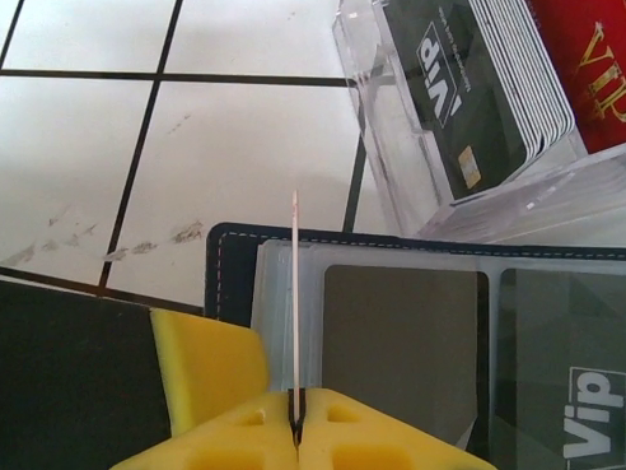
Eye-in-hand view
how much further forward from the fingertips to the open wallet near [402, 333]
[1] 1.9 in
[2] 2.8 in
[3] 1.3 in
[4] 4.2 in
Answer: [1] 1.9 in
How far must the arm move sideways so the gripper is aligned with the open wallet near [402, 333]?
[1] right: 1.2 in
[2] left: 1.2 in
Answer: [1] right: 1.2 in
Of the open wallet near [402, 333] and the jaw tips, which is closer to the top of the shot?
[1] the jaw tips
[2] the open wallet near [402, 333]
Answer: [2] the open wallet near [402, 333]
